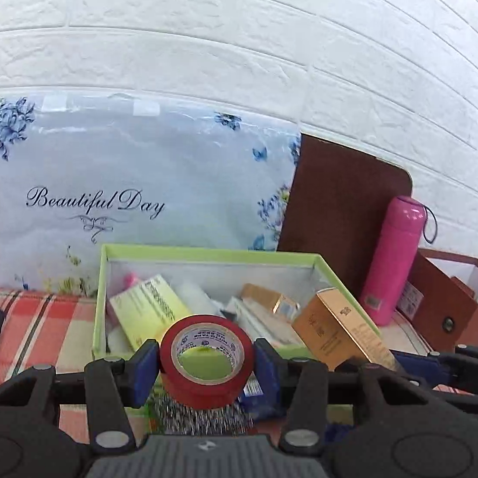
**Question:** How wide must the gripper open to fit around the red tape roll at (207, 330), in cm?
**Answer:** Approx. 4.0 cm.

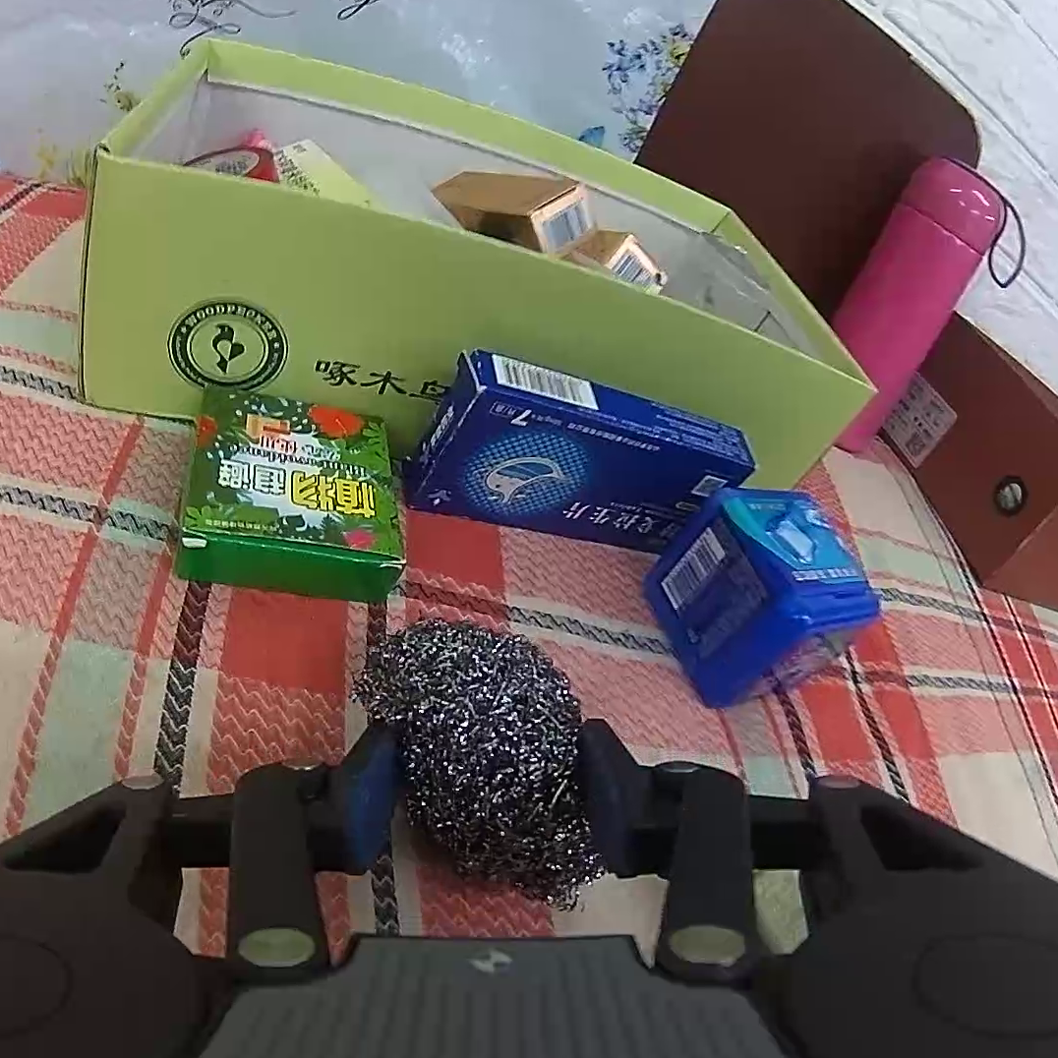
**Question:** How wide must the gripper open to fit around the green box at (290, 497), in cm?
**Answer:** Approx. 6.0 cm.

